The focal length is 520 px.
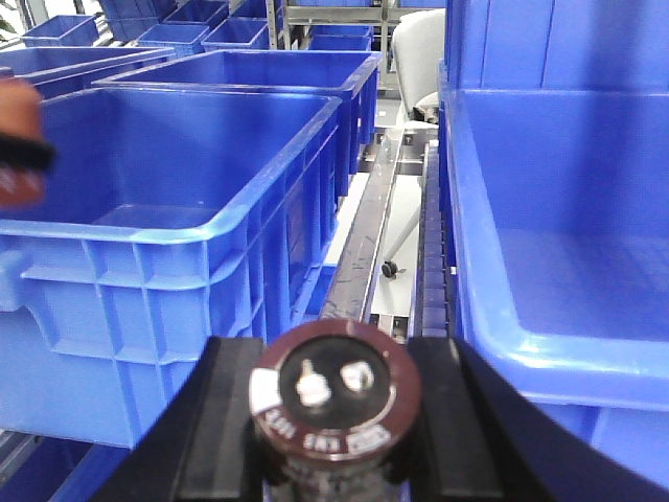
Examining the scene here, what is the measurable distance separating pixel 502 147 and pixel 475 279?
0.406m

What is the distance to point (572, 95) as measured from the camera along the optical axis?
1.752 ft

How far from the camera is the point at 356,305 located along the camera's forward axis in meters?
0.457

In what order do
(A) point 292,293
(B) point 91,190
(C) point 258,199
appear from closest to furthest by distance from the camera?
(C) point 258,199 → (A) point 292,293 → (B) point 91,190

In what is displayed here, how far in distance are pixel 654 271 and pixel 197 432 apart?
0.543m

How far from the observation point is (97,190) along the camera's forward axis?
637 mm

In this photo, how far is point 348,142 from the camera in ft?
2.117

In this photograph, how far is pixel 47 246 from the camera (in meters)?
0.259

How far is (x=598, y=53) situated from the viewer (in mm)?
528

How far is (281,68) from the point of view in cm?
102.5

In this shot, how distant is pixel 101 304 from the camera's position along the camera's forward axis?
0.872 ft

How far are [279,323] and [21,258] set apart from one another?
188 mm

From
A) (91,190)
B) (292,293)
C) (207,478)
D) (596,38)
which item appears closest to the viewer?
(207,478)

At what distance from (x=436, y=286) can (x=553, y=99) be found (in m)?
0.227

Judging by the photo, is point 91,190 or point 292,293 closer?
point 292,293

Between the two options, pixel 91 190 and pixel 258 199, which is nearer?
pixel 258 199

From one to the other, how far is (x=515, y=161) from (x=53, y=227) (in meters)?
0.465

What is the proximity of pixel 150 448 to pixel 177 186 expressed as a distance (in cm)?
63.3

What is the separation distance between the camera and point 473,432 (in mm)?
85

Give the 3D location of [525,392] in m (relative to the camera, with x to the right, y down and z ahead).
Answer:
(0.059, 0.050, 0.162)

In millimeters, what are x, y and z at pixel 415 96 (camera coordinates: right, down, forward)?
(230, -395, 1490)

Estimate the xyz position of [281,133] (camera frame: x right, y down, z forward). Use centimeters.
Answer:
(-6.5, -12.1, 62.3)

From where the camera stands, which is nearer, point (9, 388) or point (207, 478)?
point (207, 478)
